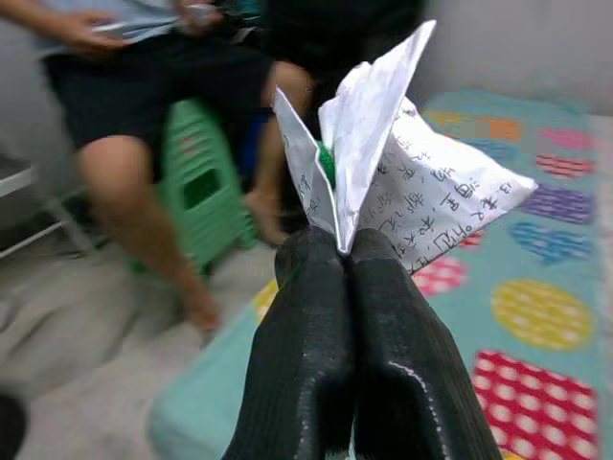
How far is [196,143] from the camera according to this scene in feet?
3.283

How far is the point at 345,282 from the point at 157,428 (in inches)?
17.89

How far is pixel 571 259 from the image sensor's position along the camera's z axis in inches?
24.34

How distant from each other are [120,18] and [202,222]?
1.716ft

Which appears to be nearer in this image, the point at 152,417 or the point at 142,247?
the point at 152,417

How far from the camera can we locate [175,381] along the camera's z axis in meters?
0.466

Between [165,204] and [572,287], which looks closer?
[572,287]

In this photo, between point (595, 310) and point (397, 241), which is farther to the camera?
point (595, 310)

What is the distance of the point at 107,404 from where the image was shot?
90.7cm

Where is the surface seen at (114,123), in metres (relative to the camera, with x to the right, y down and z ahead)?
(-0.405, -0.225, 0.821)

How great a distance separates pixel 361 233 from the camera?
90 mm

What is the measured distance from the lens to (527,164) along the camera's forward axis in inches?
34.05

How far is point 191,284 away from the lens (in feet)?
3.261

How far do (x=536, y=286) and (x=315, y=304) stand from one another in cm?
61.6

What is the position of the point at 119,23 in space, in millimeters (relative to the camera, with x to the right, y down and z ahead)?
(-418, -462, 868)

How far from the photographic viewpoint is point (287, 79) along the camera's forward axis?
1001mm

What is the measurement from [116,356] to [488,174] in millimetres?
1121

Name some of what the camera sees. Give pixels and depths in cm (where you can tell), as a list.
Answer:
- crumpled paper (393, 183): 11.1 cm
- green stool (197, 196)
